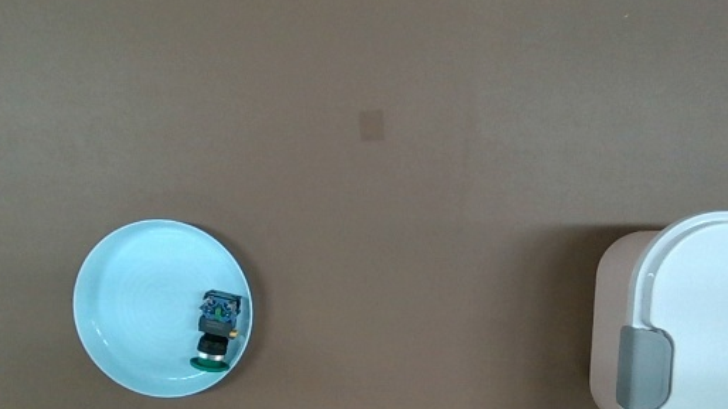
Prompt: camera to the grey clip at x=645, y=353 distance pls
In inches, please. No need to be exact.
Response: 16 inches

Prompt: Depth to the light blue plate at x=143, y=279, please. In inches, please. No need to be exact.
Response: 22 inches

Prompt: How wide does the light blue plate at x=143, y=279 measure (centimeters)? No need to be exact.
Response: 18 centimeters

